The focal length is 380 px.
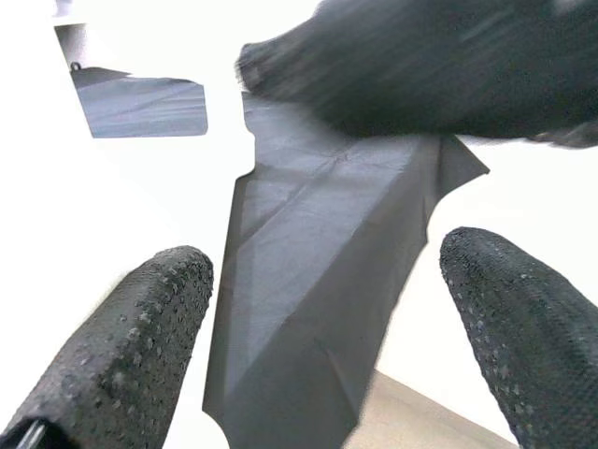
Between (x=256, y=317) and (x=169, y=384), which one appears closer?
(x=169, y=384)

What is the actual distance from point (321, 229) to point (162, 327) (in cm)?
26.9

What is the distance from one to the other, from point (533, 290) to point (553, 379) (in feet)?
0.049

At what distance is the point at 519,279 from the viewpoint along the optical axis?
0.072 m

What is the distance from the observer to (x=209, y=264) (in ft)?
0.339

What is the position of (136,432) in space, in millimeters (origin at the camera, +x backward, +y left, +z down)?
(-63, 28, 35)

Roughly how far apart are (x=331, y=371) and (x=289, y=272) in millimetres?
76

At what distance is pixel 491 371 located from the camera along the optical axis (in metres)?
0.081

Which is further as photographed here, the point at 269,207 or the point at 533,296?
the point at 269,207

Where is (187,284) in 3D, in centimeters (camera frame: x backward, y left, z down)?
(-8.6, 2.6, 1.4)

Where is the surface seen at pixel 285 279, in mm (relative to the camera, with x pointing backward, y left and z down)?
(-279, 13, 41)

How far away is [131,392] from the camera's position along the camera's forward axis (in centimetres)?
6.1

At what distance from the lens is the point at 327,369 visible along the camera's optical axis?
260 mm

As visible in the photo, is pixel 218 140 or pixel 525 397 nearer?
pixel 525 397

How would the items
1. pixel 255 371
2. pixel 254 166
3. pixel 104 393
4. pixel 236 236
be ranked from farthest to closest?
pixel 254 166, pixel 236 236, pixel 255 371, pixel 104 393

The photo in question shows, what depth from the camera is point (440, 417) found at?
915mm

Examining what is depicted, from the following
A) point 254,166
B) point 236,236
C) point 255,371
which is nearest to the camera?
point 255,371

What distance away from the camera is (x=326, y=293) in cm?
27.8

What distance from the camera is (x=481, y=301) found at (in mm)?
84

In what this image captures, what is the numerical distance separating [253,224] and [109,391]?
28.6 centimetres

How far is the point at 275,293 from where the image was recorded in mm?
266

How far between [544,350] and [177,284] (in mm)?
70

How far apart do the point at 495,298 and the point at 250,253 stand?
0.242 meters
